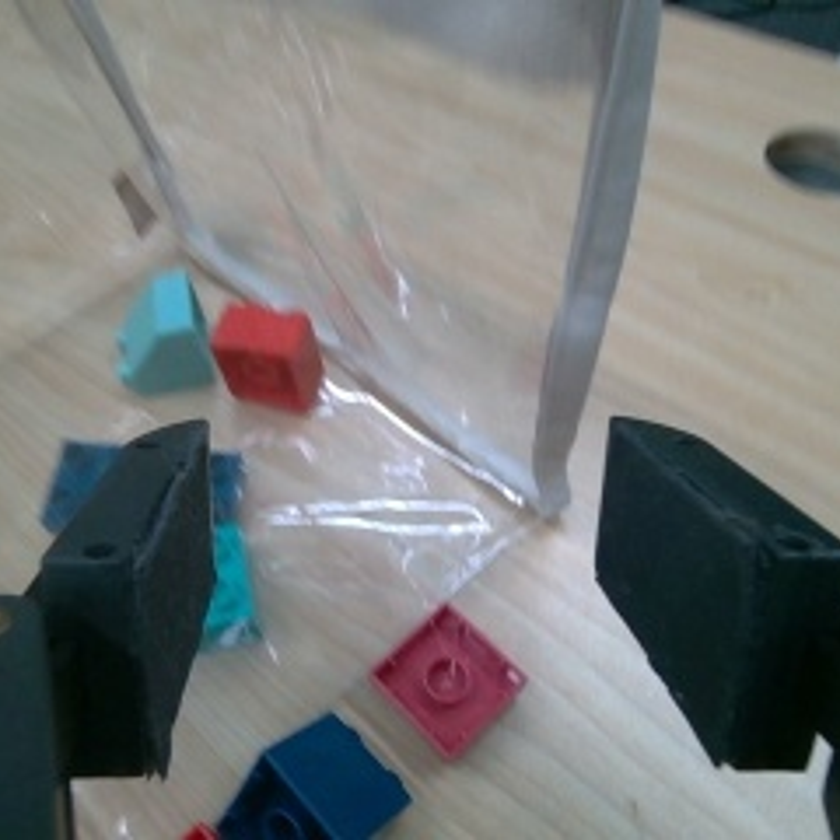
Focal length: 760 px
Q1. Which side edge of the image, left or right, would the teal toy block at (166, 365) reach if pushed sideways along the longest route out?
A1. right

Q2. To separate the teal toy block at (166, 365) from the red block at (449, 680) by inserting the gripper between them, on which side of the red block at (449, 680) does it enter in the image, right or left?
A2. left

Q3. If the photo were flipped upside down, which of the teal toy block at (166, 365) or the red block at (449, 680) would end up nearer the bottom edge?
A3. the teal toy block

